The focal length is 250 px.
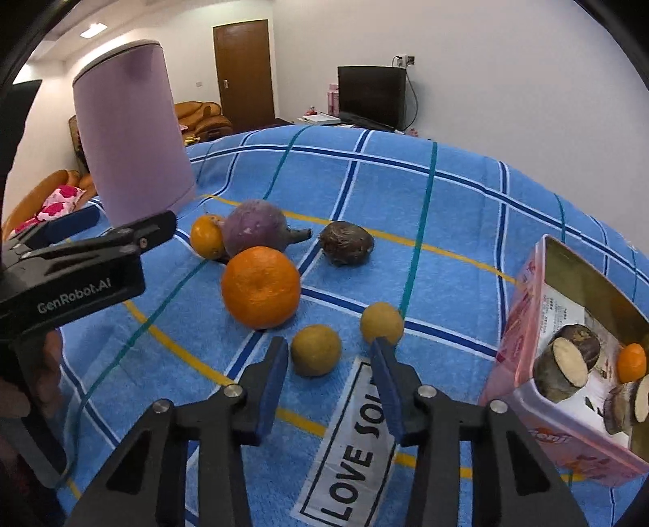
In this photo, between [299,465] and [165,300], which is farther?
[165,300]

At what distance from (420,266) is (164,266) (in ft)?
0.695

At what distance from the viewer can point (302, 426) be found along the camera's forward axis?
10.9 centimetres

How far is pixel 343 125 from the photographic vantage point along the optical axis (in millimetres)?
1704

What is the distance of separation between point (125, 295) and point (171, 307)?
91 mm

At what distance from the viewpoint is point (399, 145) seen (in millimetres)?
226

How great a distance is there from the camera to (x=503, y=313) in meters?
0.152

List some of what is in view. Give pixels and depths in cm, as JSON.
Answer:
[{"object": "pink tin box", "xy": [508, 344], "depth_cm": 11.7}, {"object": "purple round root", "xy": [254, 229], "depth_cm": 15.2}, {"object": "dark wrinkled fruit", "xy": [346, 243], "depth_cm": 17.0}, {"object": "blue checked cloth", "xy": [467, 227], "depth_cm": 19.8}]

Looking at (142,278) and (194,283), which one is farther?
(194,283)

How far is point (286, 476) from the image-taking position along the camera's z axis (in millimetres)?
90

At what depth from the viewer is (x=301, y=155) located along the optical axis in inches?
9.69

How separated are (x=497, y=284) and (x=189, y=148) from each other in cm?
47.5

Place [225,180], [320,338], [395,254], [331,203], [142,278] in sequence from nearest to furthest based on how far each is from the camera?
[142,278] → [320,338] → [395,254] → [331,203] → [225,180]

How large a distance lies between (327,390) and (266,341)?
0.047 metres

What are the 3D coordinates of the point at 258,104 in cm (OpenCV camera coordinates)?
(-116.8, -294.0, 332.7)

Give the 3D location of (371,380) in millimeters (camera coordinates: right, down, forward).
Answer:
(24, 55, 126)

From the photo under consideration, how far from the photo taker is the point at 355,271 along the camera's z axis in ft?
0.599

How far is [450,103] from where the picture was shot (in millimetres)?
1035
